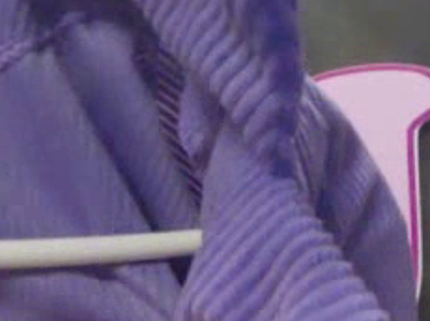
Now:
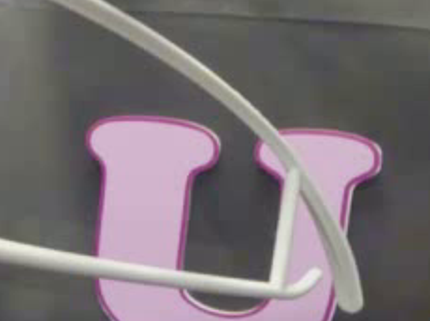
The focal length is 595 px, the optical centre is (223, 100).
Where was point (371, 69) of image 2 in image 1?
out of view
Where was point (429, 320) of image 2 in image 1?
out of view
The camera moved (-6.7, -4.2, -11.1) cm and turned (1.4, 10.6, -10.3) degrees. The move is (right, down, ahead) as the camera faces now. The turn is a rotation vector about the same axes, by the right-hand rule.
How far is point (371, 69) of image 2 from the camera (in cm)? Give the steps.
Match in image 1: out of view, so can't triangulate
Depth ≈ 59.7 cm
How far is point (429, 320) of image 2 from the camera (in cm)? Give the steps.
Match in image 1: out of view, so can't triangulate
Depth ≈ 52.1 cm
